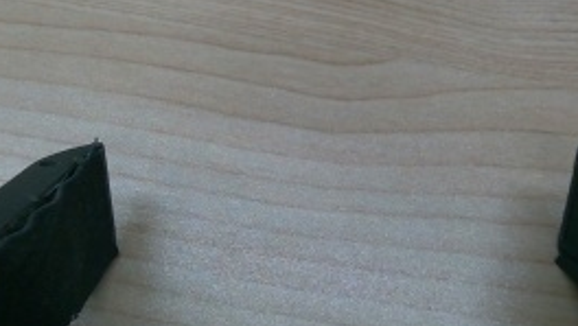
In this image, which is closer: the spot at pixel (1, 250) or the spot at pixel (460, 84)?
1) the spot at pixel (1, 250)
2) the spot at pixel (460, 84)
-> 1
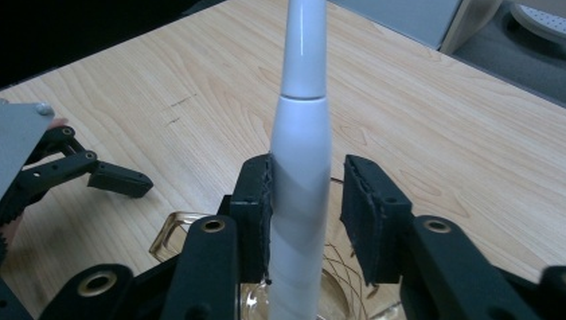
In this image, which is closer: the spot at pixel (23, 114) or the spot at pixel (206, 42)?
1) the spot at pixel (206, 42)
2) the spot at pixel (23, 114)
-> 2
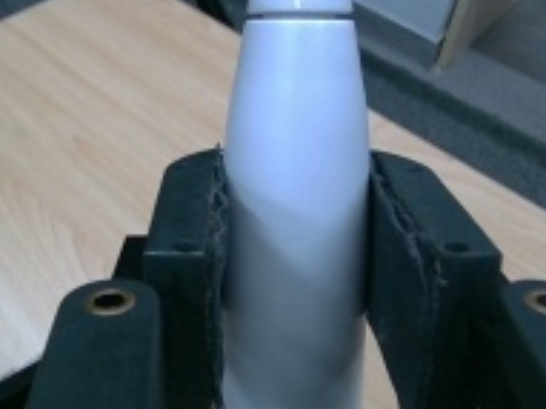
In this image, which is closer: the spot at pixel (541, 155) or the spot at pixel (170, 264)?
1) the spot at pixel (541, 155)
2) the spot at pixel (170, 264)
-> 2
